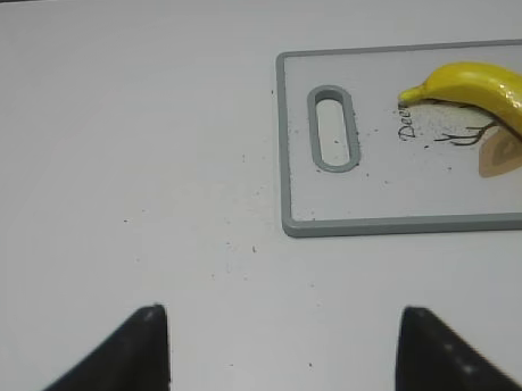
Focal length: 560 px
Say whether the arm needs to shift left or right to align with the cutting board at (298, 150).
Right
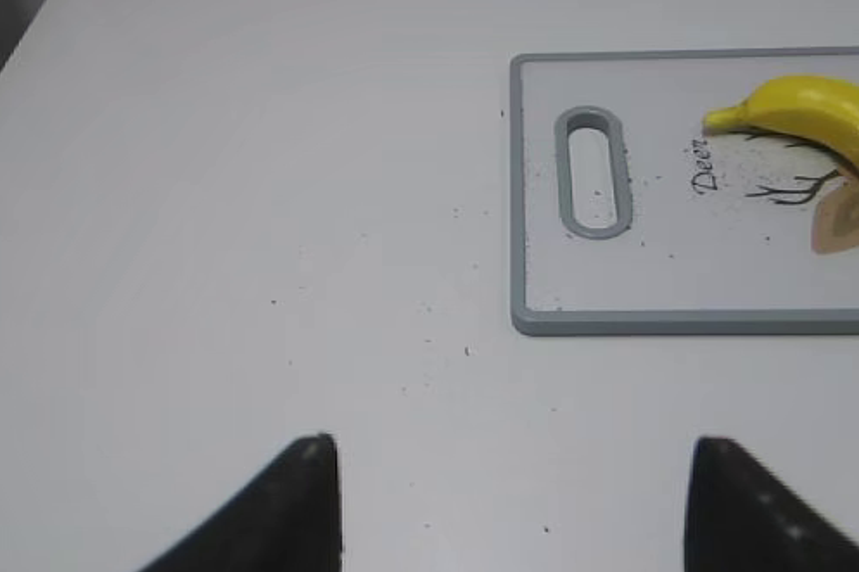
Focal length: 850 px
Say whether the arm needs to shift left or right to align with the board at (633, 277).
Right
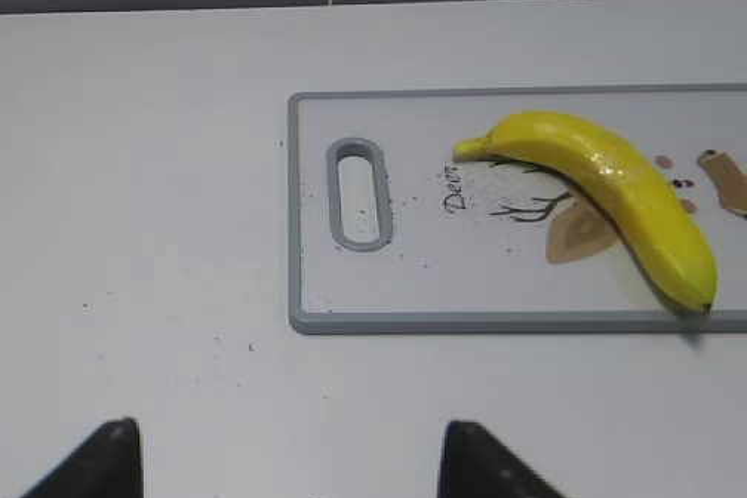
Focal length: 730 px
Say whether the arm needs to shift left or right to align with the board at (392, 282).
Right
